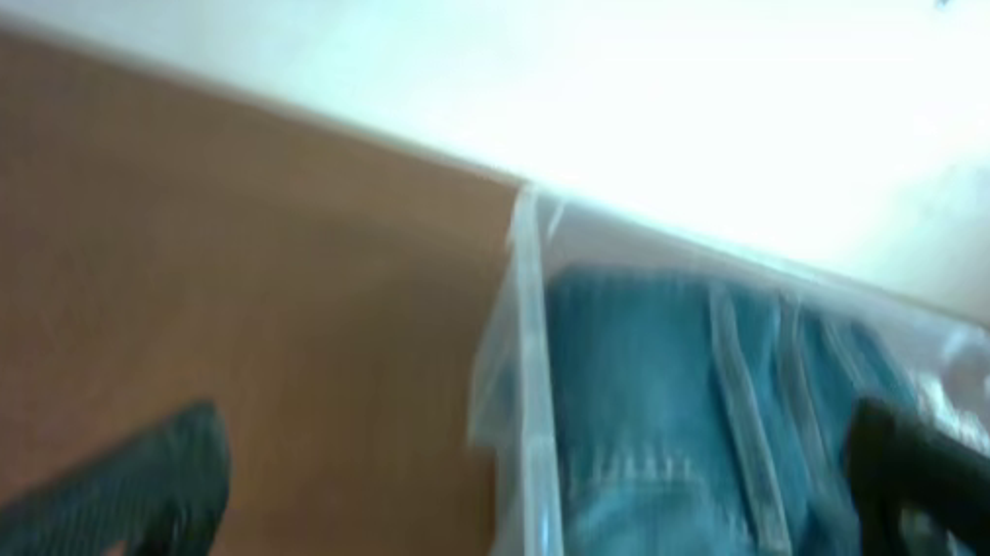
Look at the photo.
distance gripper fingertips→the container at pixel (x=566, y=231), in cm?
Approx. 30.0 cm.

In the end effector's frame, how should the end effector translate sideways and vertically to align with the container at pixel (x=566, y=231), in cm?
Right 1.6 cm; down 11.6 cm.

